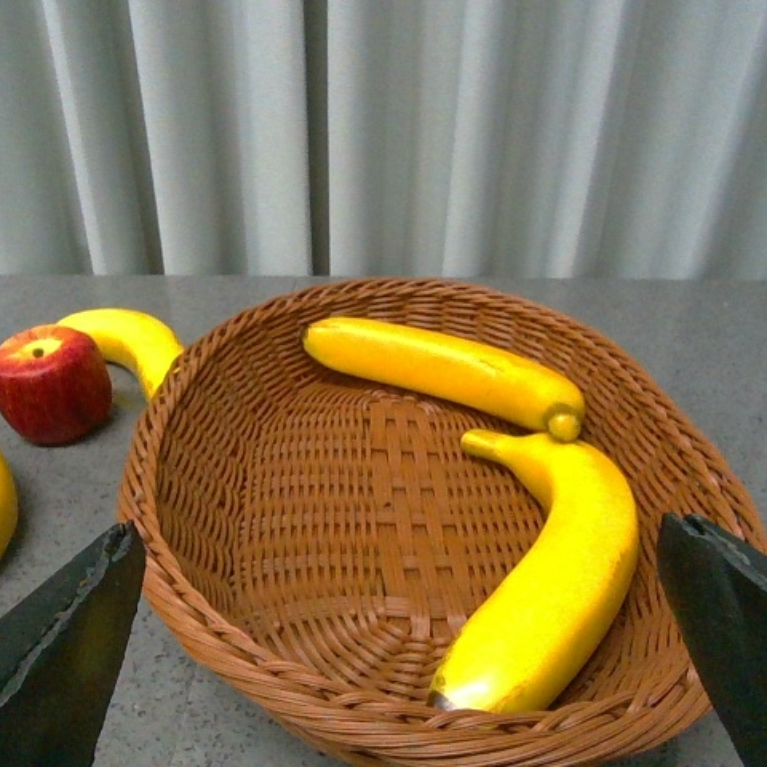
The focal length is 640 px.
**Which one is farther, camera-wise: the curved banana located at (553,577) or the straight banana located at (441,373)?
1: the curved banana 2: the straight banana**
2: the straight banana

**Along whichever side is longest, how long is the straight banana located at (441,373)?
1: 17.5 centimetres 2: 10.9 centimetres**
1: 17.5 centimetres

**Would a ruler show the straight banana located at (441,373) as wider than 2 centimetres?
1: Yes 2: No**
1: Yes

